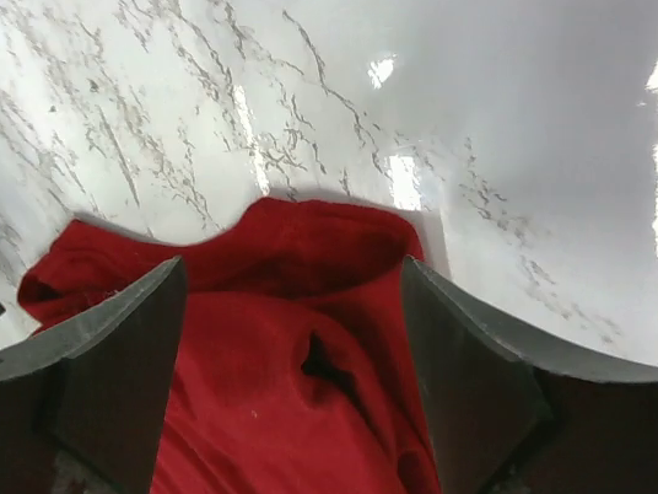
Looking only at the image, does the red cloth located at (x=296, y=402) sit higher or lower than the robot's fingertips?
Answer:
lower
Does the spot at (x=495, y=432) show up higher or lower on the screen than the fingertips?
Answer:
lower
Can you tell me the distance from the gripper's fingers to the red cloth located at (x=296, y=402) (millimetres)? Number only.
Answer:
62
